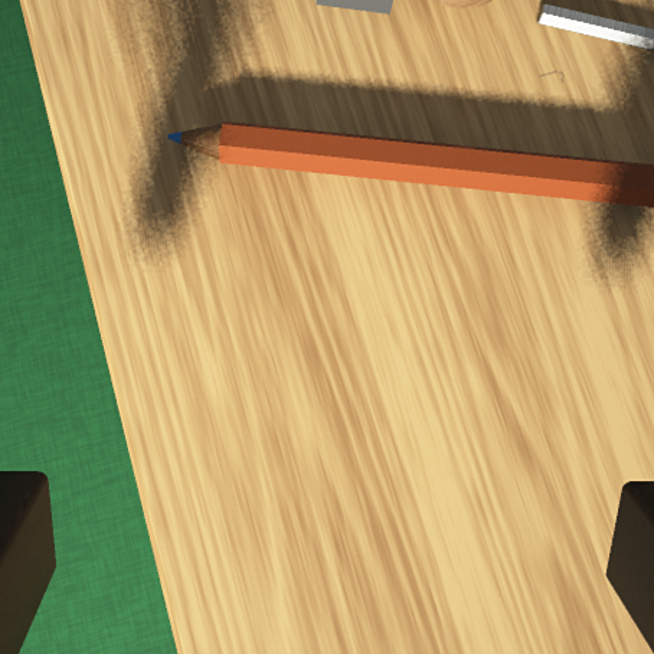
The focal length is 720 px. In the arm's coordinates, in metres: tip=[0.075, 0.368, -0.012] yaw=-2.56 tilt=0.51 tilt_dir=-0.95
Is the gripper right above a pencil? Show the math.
Pencil: at (499, 170)
Going straight down, the gripper lands at: (322, 499)
Error right in the picture ≈ 0.038 m
Error up in the picture ≈ 0.073 m
Picture right, in the arm's axes = (cos(yaw), sin(yaw)) = (cos(-2.56), sin(-2.56)) = (-0.836, -0.549)
Picture up, in the arm's axes = (-sin(yaw), cos(yaw)) = (0.549, -0.836)
Move = error right * picture right + error up * picture up = 0.038 * (-0.836, -0.549) + 0.073 * (0.549, -0.836) = (0.008, -0.082) m
New position = tip + move = (0.075, 0.368) + (0.008, -0.082) = (0.083, 0.286) m
Length of the move = sqrt(0.008^2 + (-0.082)^2) = 0.082 m
Lined up (within 0.02 m)? 0.082 >= 0.02, so no
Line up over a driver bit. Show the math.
Driver bit: at (624, 33)
Going straight down, the gripper lands at: (322, 499)
Error right in the picture ≈ 0.072 m
Error up in the picture ≈ 0.109 m
Picture right, in the arm's axes = (cos(yaw), sin(yaw)) = (cos(-2.56), sin(-2.56)) = (-0.836, -0.549)
Picture up, in the arm's axes = (-sin(yaw), cos(yaw)) = (0.549, -0.836)
Move = error right * picture right + error up * picture up = 0.072 * (-0.836, -0.549) + 0.109 * (0.549, -0.836) = (0.000, -0.131) m
New position = tip + move = (0.075, 0.368) + (0.000, -0.131) = (0.075, 0.237) m
Length of the move = sqrt(0.000^2 + (-0.131)^2) = 0.131 m
Lined up already (within 0.02 m)? 0.131 >= 0.02, so no
